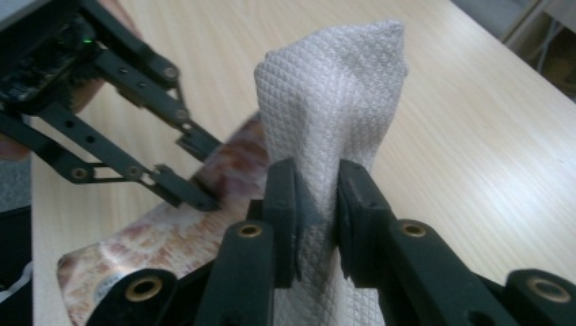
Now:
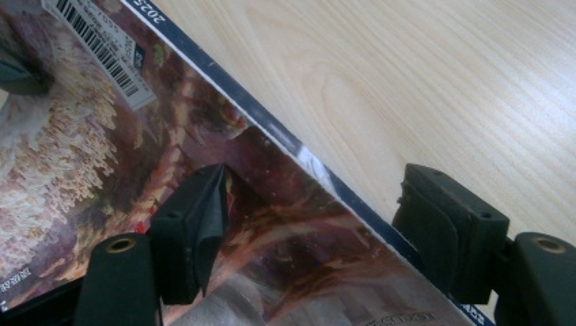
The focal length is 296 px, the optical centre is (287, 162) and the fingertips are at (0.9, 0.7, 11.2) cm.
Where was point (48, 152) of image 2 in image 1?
[193, 241]
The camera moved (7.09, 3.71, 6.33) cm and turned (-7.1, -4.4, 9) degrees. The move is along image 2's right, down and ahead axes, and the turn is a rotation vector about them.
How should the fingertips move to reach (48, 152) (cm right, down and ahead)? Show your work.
In image 1: (193, 241)
Lens distortion: small
Corrected for the turn = (193, 241) rotated by (7.1, 4.4, -9) degrees = (230, 213)
Shift in x = 230 - 48 = 182 px
Pixels from centre = 230 - 287 = -57 px
Depth = (focal length * move right - pixels from centre * move ahead) / shift = (296 * 7.09 - (-57) * 6.33) / 182 = (2098.64 - (-360.81)) / 182 = 2459.45 / 182 = 13.5 cm
Right of the camera = (x - centre x) * depth / focal length = (48 - 287) * 13.5 / 296 = -10.9 cm
Down from the camera = (y - centre y) * depth / focal length = (152 - 162) * 13.5 / 296 = -0.5 cm
From the fingertips = (right, down, depth) - fingertips = (-10.9, -0.5, 13.5) - (0.9, 0.7, 11.2) = (-11.8, -1.2, 2.3) cm
Would the fingertips close on that exact spot? no
